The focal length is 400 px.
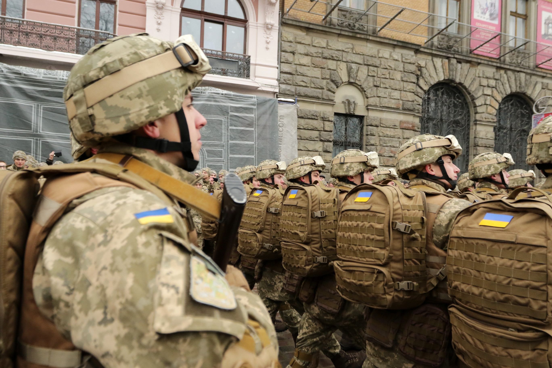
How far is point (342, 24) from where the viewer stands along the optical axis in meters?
14.2

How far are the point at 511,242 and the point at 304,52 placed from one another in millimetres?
12476

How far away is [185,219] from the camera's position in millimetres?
1374

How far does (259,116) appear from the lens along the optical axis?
42.3 ft

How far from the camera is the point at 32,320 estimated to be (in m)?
1.19

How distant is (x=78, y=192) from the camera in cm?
116

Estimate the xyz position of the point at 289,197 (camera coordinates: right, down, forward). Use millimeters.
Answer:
(163, 160, 4812)

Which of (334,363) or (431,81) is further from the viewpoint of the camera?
(431,81)

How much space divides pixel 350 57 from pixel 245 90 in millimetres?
4066

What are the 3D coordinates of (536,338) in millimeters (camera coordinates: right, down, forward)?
(1318, 779, 2010)

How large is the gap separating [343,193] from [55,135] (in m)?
9.34

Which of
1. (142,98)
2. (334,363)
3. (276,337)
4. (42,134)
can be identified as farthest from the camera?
(42,134)

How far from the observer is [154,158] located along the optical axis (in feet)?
4.81

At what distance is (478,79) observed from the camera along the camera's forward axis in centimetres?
1628

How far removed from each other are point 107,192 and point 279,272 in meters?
4.65

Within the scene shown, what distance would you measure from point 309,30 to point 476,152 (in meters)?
8.23

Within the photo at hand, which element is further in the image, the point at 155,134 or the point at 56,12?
the point at 56,12

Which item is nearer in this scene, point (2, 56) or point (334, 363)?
point (334, 363)

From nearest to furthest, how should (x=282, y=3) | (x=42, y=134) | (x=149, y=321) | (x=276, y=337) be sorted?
(x=149, y=321), (x=276, y=337), (x=42, y=134), (x=282, y=3)

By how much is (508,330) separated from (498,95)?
17.2m

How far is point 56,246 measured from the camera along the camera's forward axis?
3.58ft

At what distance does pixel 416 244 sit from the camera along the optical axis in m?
2.90

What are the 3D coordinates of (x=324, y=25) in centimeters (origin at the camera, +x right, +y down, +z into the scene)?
(166, -547, 1374)
